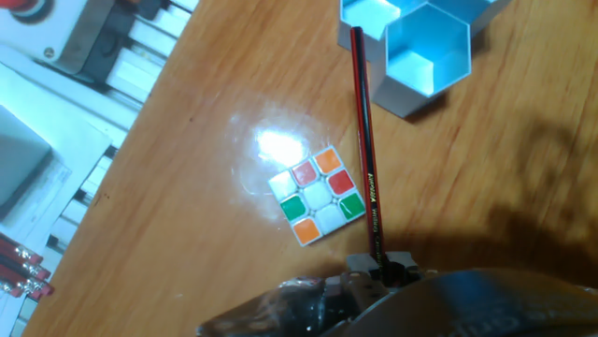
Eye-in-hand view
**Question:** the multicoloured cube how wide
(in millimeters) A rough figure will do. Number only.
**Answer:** 54

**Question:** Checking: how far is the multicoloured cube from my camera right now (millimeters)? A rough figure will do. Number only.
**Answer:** 299

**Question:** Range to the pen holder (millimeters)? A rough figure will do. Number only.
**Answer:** 338

